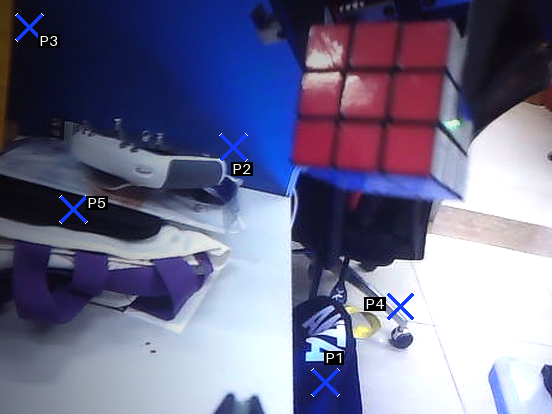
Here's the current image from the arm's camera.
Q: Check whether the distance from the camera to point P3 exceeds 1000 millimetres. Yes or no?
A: no
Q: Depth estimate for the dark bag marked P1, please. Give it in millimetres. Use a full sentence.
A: The range from the camera to the dark bag marked P1 is 1079 millimetres.
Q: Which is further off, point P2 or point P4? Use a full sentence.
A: Between point P2 and point P4, the greater distance from the camera belongs to point P4.
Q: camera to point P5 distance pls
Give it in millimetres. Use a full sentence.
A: The z-distance from the camera to point P5 is 615 millimetres.
